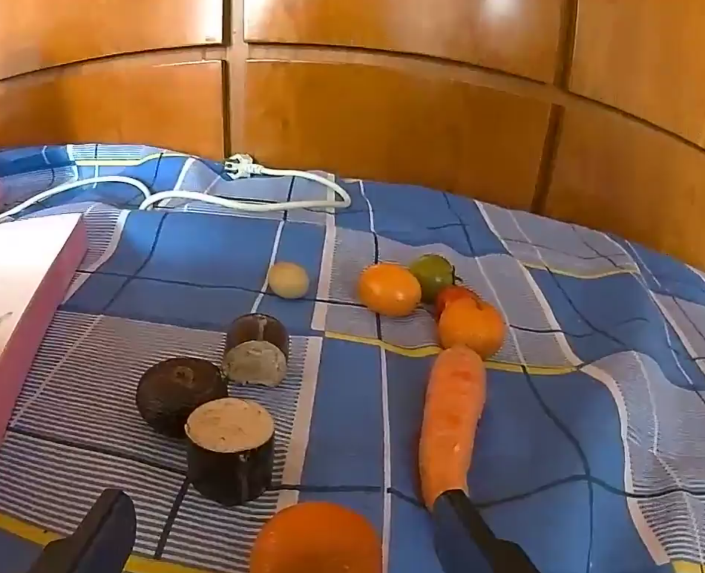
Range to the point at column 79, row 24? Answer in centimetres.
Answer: approximately 42.9 centimetres
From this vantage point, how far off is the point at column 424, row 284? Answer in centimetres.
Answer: approximately 30.9 centimetres
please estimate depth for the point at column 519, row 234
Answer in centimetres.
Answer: approximately 46.2 centimetres
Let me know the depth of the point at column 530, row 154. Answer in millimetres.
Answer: approximately 530 millimetres
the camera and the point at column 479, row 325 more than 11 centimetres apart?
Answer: yes
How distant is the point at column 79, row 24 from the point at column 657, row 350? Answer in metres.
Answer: approximately 0.683 metres
